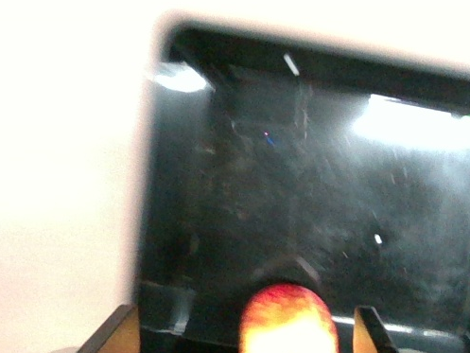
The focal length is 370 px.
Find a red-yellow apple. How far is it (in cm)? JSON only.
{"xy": [285, 344], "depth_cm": 22.5}
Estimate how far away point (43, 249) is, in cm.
28.6
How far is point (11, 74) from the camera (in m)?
0.264
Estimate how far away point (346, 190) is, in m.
0.271
